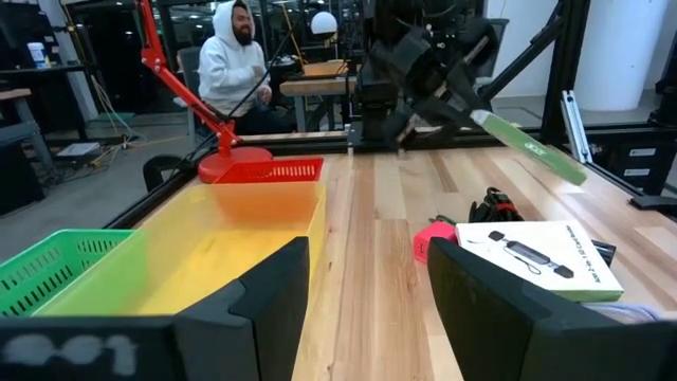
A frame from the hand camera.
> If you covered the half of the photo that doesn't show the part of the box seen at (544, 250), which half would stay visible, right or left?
right
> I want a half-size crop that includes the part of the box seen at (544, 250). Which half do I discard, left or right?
left
